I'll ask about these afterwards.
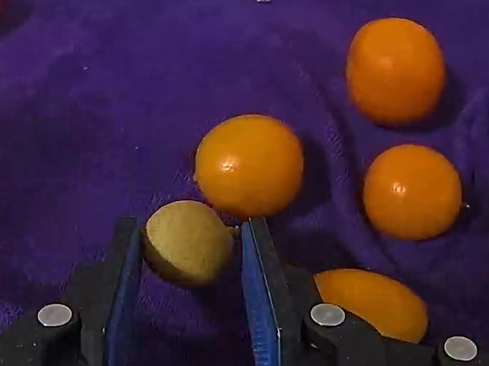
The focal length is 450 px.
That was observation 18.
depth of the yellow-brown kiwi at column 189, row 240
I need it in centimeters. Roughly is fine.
11
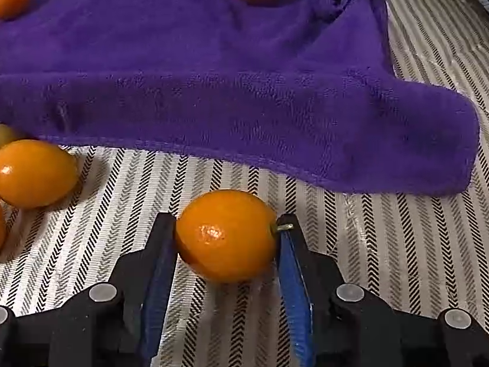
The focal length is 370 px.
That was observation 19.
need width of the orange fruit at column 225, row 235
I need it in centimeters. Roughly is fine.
3
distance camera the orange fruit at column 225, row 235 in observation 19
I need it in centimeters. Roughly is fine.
10
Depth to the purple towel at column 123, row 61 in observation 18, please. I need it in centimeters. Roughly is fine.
21
